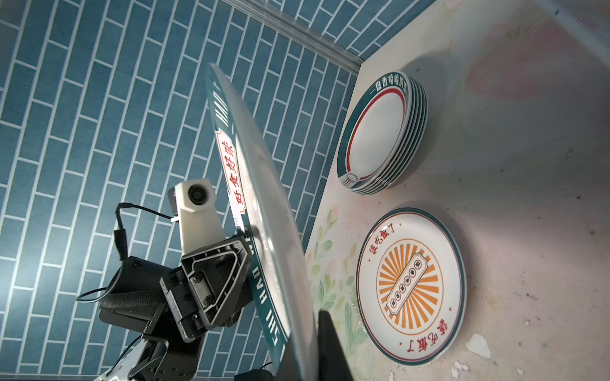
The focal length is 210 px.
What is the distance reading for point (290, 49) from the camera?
24.77 inches

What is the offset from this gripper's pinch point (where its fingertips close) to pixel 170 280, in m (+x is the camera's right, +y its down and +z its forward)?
(-0.124, 0.017, 0.097)

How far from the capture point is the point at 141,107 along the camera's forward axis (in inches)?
21.20

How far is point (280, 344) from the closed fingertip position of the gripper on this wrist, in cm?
6.1

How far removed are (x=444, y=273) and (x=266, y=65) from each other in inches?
25.14

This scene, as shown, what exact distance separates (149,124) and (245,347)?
0.67 m

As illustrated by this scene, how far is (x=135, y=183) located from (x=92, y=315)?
1.128 ft

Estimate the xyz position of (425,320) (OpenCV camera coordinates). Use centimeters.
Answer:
(13.1, 12.9, 24.4)

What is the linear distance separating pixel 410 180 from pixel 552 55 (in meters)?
0.18

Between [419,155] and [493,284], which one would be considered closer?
[493,284]

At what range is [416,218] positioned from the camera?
27.9 cm

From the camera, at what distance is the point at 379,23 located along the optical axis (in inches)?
20.46

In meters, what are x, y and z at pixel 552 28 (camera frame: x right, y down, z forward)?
(0.241, -0.161, 0.214)

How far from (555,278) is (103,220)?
0.81 metres

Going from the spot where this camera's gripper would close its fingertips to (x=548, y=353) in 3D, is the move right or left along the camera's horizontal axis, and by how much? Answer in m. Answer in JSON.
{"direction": "right", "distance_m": 0.181}

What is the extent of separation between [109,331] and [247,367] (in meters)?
0.40

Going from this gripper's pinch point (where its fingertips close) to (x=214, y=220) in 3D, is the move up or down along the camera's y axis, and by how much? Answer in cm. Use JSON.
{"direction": "up", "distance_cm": 3.0}

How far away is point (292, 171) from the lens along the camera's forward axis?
673 millimetres

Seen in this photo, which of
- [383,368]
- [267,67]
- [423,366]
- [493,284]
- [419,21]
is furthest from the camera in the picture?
[267,67]

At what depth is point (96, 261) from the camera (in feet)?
1.80

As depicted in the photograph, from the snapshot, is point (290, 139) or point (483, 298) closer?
point (483, 298)

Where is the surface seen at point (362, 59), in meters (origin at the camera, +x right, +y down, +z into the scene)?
(0.160, -0.405, 0.662)

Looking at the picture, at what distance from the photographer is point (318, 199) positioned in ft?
2.33

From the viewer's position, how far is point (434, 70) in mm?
350

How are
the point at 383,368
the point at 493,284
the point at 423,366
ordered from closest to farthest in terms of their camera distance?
the point at 493,284 → the point at 423,366 → the point at 383,368

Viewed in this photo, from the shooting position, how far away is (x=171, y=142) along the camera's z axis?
0.57 metres
